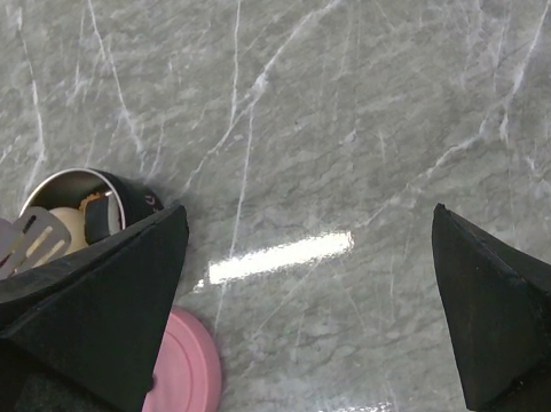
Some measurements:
Measured at the fingertips, my distance to the pink lid is 11.7 inches.
